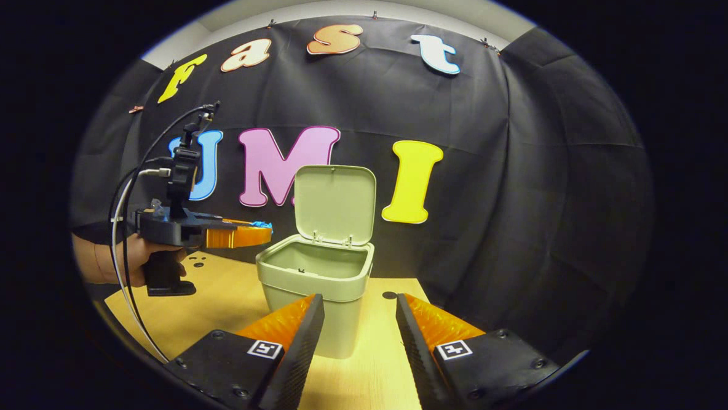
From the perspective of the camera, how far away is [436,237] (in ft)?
2.23

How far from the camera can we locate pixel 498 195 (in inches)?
24.22

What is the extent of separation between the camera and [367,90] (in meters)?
0.54

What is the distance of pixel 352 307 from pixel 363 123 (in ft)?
1.82

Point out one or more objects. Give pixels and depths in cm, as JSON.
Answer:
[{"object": "bin", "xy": [314, 287], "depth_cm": 27.0}, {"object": "light wooden tabletop", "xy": [225, 305], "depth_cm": 43.4}]

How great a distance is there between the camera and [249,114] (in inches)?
20.90

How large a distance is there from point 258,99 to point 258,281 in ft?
2.52

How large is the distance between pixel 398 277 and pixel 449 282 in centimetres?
22.8

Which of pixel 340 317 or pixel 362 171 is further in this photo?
pixel 362 171

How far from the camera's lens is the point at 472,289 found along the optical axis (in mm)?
645

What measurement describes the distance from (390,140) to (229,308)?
798mm

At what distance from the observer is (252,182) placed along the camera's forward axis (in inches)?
23.47

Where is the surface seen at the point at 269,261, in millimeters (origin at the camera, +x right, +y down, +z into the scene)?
(-192, 128, 352)

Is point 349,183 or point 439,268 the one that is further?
point 439,268

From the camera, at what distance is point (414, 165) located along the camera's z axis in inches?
23.38

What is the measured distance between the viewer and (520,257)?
50.0 centimetres

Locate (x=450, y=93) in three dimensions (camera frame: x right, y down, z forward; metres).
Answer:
(0.305, -0.451, 0.538)
